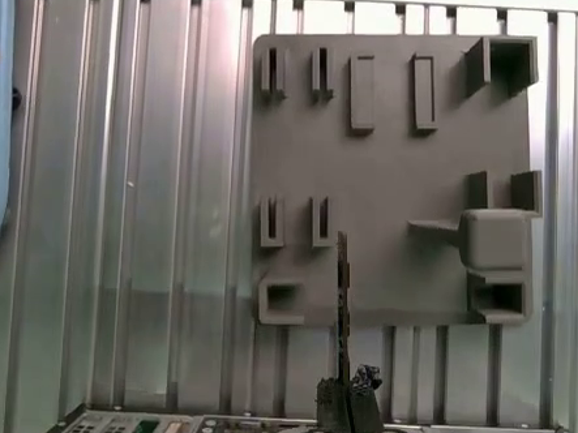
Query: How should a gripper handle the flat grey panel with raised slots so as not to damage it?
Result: It should hold the panel gently by an outer edge and avoid pulling on the raised features.
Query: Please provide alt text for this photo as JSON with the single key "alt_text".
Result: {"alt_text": "A grey moulded board with raised slots and holders on a ribbed metallic surface, with a dark gripper at the bottom edge."}
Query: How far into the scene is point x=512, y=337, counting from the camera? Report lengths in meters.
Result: 0.383 meters
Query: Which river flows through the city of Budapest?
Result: The Danube flows through Budapest.
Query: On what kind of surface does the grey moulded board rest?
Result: On a ribbed metallic surface
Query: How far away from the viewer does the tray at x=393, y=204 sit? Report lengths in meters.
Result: 0.380 meters
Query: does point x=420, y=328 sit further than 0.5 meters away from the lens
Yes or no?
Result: No
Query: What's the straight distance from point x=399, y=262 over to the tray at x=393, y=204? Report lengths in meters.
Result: 0.043 meters
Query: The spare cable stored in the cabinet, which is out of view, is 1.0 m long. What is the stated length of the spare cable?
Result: The spare cable is stated to be 1.0 m long.
